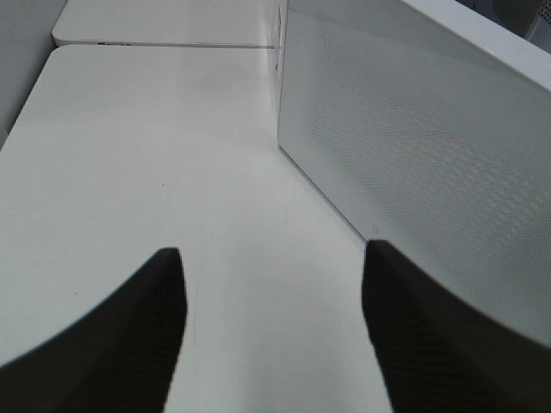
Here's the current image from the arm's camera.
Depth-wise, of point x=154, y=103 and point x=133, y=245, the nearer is point x=133, y=245.
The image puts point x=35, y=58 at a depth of 638 mm.
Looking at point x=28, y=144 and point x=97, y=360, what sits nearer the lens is point x=97, y=360.
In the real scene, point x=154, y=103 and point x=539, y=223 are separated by 483 mm, point to point.
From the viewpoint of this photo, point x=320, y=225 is 460 mm away.
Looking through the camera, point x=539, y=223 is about 267 mm away.
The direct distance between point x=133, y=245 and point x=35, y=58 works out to 385 mm.
